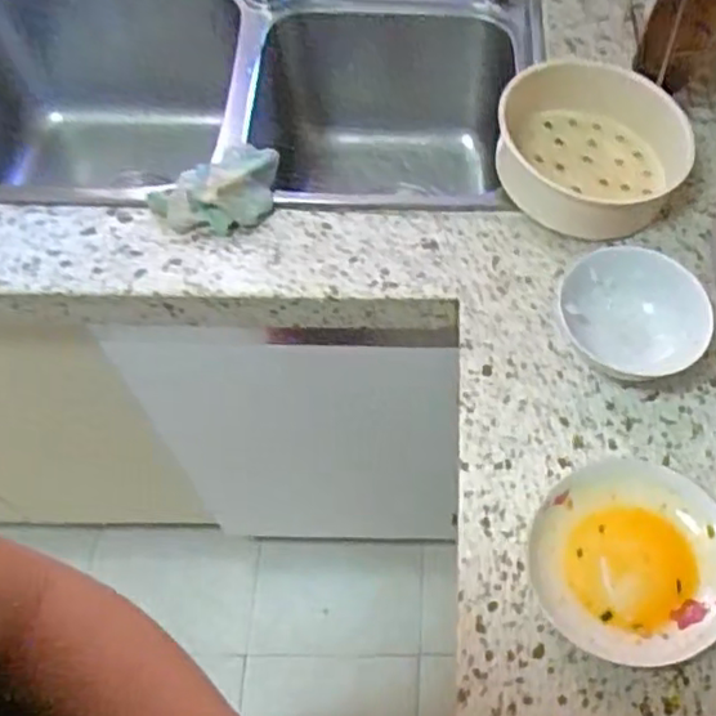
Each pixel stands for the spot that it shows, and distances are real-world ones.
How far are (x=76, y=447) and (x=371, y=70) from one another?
638 millimetres

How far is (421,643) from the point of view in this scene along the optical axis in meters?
1.319

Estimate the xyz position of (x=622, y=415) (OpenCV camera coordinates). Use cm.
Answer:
(23.9, 5.3, 67.8)

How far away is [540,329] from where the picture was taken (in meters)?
0.735

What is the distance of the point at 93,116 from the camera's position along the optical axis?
1187 mm

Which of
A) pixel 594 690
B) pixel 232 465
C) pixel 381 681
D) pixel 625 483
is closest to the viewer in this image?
pixel 594 690

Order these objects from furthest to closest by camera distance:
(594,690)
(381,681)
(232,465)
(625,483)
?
(381,681), (232,465), (625,483), (594,690)

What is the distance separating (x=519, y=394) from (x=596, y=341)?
0.084m

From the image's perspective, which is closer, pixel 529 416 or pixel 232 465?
pixel 529 416

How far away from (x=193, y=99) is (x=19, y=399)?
46.2 centimetres

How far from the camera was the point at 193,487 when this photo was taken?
3.946 feet

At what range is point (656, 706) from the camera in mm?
539

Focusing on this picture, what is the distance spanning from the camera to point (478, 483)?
0.653 meters

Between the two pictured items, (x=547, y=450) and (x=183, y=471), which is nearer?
(x=547, y=450)

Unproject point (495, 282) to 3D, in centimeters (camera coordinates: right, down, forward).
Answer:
(13.7, -7.1, 76.8)

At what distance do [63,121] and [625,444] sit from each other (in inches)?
35.54

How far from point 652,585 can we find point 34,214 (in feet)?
2.224

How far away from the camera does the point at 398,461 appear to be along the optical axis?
3.793 ft

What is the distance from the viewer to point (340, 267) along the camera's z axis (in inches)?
31.30

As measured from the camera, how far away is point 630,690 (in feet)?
1.792

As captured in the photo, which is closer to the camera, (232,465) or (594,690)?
(594,690)

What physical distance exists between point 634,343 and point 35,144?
854 millimetres

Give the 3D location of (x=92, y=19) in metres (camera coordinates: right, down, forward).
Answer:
(-0.326, -0.422, 1.115)
